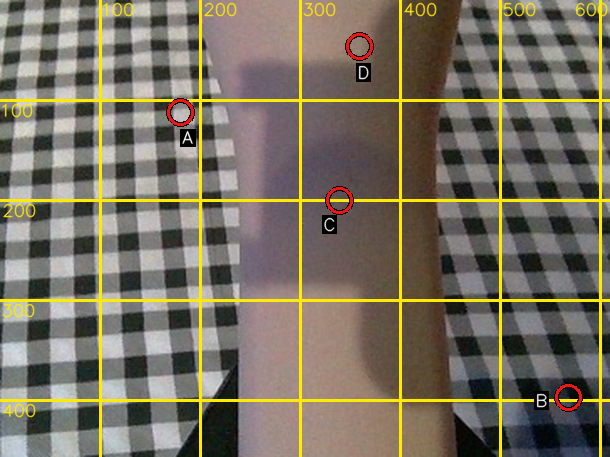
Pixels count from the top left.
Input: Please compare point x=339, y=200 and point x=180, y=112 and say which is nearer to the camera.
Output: point x=339, y=200
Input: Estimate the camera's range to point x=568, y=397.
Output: 11.7 inches
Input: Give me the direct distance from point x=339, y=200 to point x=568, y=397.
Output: 10.3 inches
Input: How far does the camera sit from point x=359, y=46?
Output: 3.1 inches
